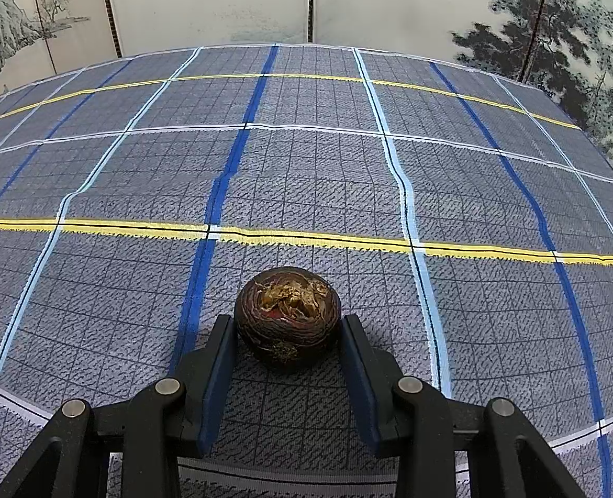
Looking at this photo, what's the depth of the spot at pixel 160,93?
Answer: 266 mm
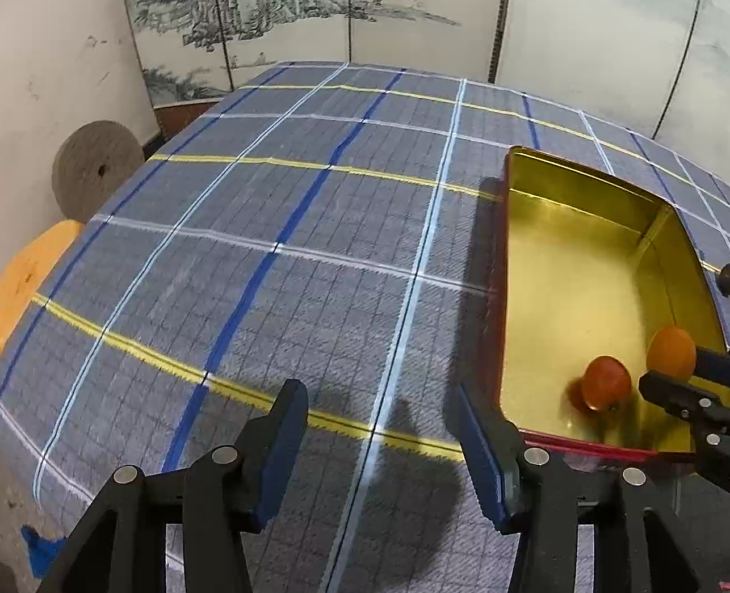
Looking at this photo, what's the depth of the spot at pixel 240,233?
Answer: 261 mm
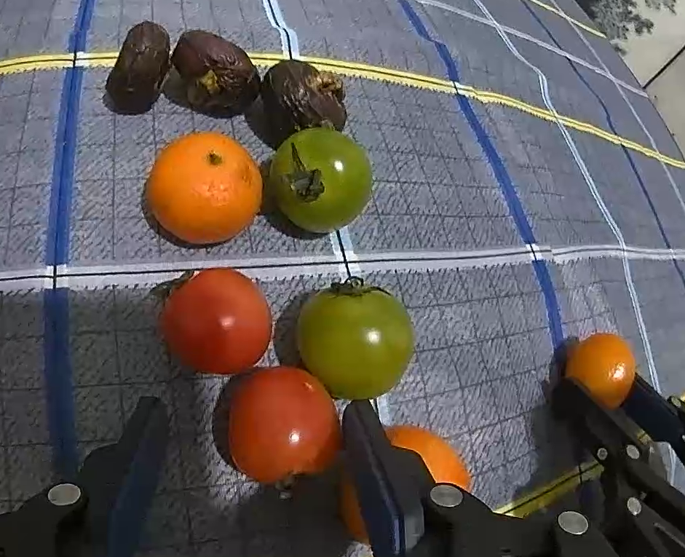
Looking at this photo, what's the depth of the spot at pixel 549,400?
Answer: 183 mm
